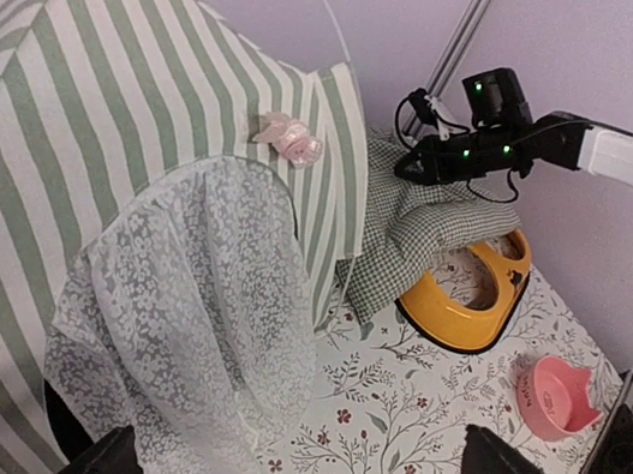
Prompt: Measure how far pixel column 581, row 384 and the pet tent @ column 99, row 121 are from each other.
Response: approximately 26.0 inches

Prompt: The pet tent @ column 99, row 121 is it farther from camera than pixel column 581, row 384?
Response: no

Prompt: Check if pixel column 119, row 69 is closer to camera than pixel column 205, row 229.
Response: yes

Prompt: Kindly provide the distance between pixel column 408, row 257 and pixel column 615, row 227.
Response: approximately 18.4 inches

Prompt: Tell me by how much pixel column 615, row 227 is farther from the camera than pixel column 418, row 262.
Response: approximately 5.2 inches

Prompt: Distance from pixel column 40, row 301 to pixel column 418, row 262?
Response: approximately 17.1 inches

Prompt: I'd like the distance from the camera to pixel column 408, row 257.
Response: approximately 19.7 inches

